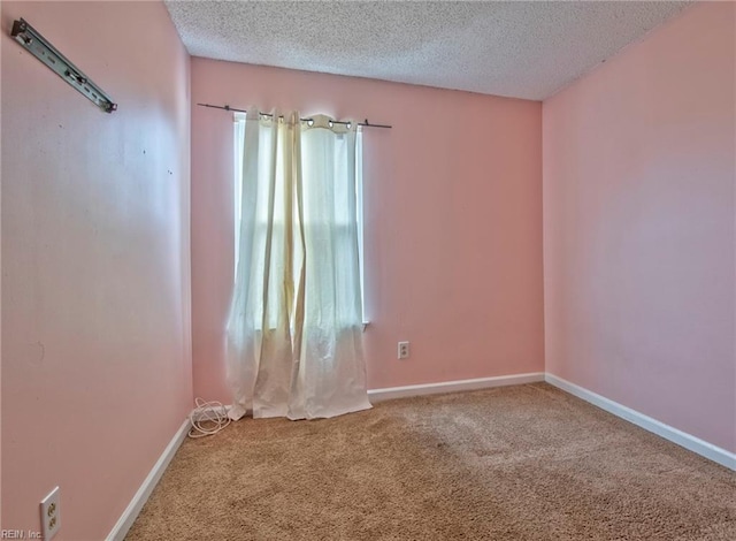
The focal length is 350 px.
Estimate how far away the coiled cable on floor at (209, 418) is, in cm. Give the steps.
Edges: (189, 419), (231, 419)
True size: about 26.4 cm
Apparent size = 231 - 189 = 42 px
Depth = focal length * true size / apparent size = 350 * 26.4 / 42 = 220.0 cm
